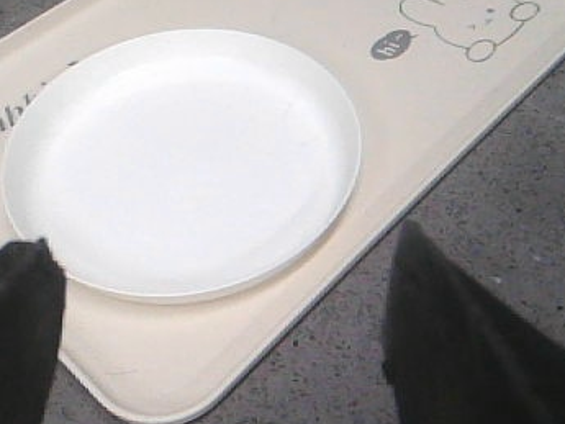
How much distance separates the camera from the surface at <366, 72>? A rough figure will do. -> 46 cm.
Along the viewing direction, how far away is the surface at <202, 274>? A rough figure will do. -> The camera is 38 cm from the surface at <202, 274>.
Could you check which is nearer to the camera, the surface at <406, 89> or the surface at <249, 378>? -> It looks like the surface at <249, 378> is nearer.
Is the surface at <35, 333> further back in the scene than the surface at <89, 316>? Write 1 for yes and 0 for no. -> 0
Now find how far the surface at <249, 378> is from the surface at <89, 316>. A rough figure will do. -> It's about 8 cm.
depth from camera for the surface at <59, 392>
A rough figure will do. -> I'd say 35 cm.
I want to know how far the surface at <35, 333> is from the surface at <202, 274>. A rough figure will do. -> Best guess: 27 cm.
